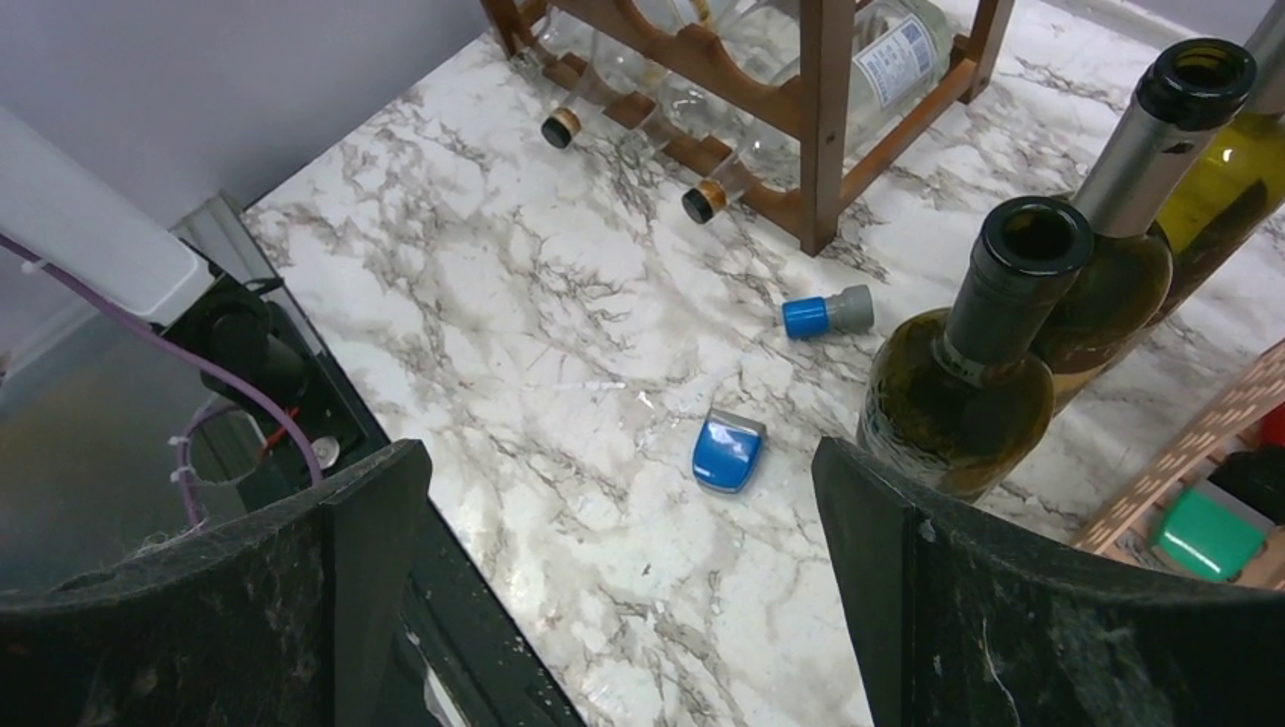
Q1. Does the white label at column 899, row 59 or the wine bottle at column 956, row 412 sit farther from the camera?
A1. The white label sits farther back.

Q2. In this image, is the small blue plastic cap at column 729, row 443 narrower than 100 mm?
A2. Yes.

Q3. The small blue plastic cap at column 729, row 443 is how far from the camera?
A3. Maybe 460 mm.

